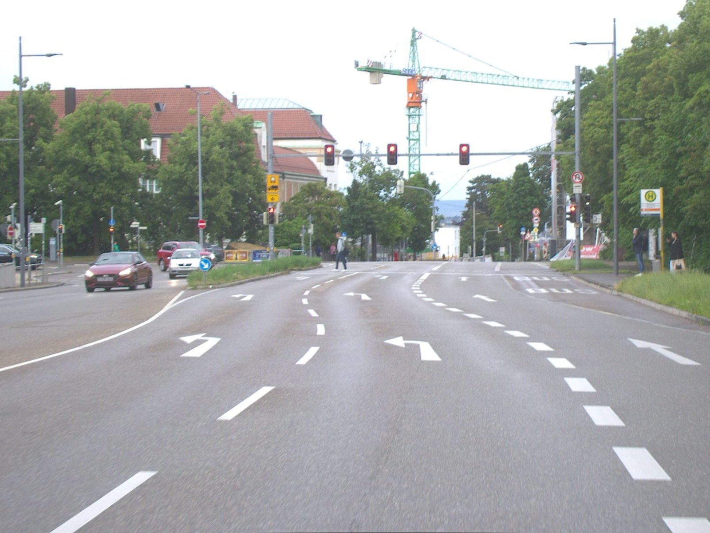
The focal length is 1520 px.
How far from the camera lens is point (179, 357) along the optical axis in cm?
1992

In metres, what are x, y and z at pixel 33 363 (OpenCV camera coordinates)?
(-4.06, 1.21, 19.27)

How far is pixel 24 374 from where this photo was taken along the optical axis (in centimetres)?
1756

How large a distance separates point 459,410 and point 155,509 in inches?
234

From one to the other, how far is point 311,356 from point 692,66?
46628mm

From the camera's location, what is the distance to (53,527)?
8.31 m

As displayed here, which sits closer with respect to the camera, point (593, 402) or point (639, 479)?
point (639, 479)

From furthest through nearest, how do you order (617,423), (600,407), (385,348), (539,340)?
(539,340) → (385,348) → (600,407) → (617,423)

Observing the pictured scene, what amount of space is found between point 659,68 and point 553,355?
182 ft

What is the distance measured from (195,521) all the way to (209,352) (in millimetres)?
12224

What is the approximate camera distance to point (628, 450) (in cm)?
1170

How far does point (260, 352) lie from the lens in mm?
21131

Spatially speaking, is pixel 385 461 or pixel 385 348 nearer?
pixel 385 461

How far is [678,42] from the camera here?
7608 centimetres

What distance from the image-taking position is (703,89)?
6223 cm

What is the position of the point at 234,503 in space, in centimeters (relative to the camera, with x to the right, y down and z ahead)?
(-72, 141, 912)

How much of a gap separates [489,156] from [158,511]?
66537 mm

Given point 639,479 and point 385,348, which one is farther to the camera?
point 385,348

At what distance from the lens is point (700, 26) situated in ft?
210

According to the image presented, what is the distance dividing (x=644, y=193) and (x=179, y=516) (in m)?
63.5

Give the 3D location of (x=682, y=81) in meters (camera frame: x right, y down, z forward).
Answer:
(14.77, -8.28, 68.33)

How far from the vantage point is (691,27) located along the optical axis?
210 feet

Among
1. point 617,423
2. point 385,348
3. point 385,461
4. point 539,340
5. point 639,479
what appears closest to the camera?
point 639,479
